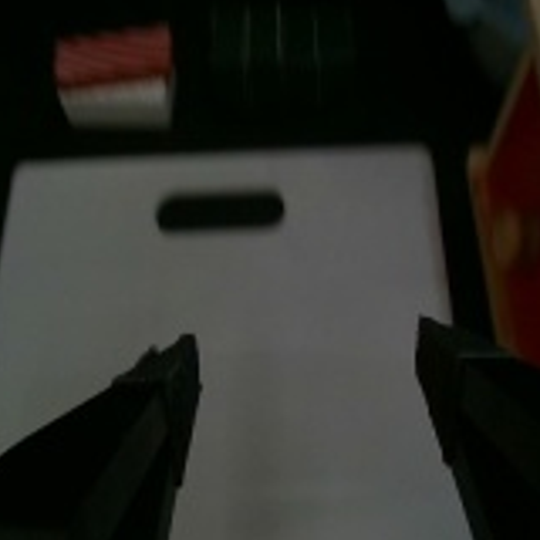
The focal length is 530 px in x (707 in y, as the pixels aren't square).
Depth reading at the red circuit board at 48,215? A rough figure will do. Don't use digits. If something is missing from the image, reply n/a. n/a
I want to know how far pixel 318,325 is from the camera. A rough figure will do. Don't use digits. Twelve inches.
